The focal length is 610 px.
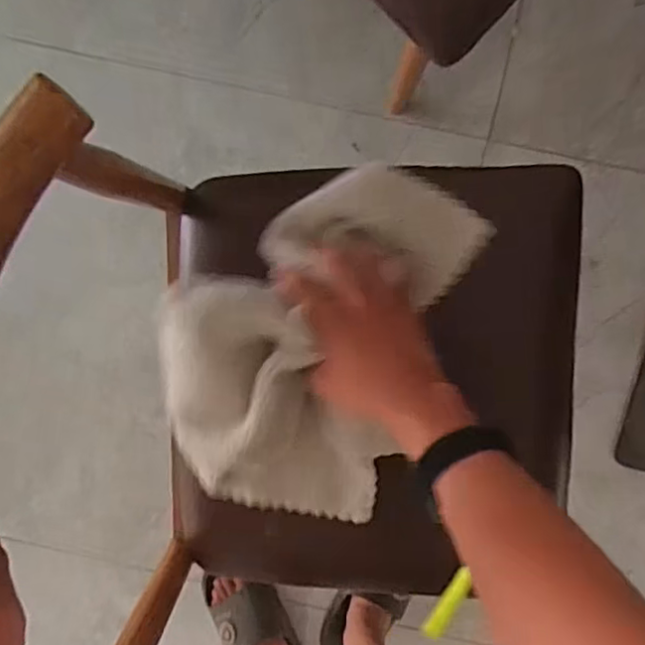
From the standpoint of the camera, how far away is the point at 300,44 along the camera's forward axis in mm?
876

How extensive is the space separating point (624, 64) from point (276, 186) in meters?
0.587

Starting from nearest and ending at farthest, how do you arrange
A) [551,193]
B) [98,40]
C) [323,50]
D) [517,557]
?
[517,557] → [551,193] → [323,50] → [98,40]

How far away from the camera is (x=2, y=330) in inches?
34.33

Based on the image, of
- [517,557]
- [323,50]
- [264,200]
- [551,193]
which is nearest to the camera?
[517,557]

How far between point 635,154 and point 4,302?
3.034 feet

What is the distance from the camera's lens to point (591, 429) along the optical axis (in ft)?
3.078

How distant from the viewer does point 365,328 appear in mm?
479

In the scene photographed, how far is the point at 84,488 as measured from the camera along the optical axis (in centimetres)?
100.7

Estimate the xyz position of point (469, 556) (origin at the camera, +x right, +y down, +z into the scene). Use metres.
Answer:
(0.084, 0.133, 0.349)

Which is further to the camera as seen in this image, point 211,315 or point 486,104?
point 486,104

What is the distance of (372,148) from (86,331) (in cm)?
52.2

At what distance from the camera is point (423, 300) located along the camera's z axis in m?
0.518

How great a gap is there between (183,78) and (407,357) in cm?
64.3

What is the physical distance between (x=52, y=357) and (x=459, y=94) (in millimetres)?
721

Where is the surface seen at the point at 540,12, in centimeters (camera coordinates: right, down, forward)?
(31.9, -45.3, 89.7)

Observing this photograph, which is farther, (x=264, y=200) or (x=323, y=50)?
(x=323, y=50)

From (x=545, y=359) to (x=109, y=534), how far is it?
0.811 m

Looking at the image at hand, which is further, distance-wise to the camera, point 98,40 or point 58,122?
point 98,40

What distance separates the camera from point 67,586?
3.340 ft

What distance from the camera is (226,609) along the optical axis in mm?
954

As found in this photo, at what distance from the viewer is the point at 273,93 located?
0.905m

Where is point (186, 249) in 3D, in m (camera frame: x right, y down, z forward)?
(-0.124, -0.066, 0.558)
